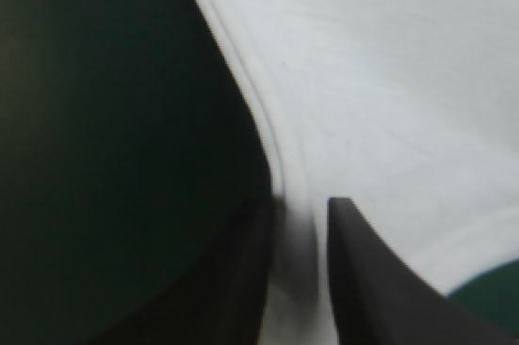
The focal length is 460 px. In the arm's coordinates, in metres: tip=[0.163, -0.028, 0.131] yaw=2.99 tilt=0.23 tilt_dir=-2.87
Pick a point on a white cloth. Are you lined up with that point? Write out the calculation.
White cloth: at (413, 47)
Where the gripper would land: (271, 160)
Offset right in the picture ≈ 0.056 m
Offset up in the picture ≈ 0.037 m
Picture right, in the arm's axes = (cos(yaw), sin(yaw)) = (cos(2.99), sin(2.99)) = (-0.989, 0.151)
Picture up, in the arm's axes = (-sin(yaw), cos(yaw)) = (-0.151, -0.989)
Move = offset right · picture right + offset up · picture up = 0.056 · (-0.989, 0.151) + 0.037 · (-0.151, -0.989) = (-0.061, -0.028) m
Goal = tip + move = (0.163, -0.028) + (-0.061, -0.028) = (0.102, -0.056) m
Length of the move = √((-0.061)² + (-0.028)²) = 0.067 m
Lined up (within 0.02 m)? 0.067 ≥ 0.02, so no
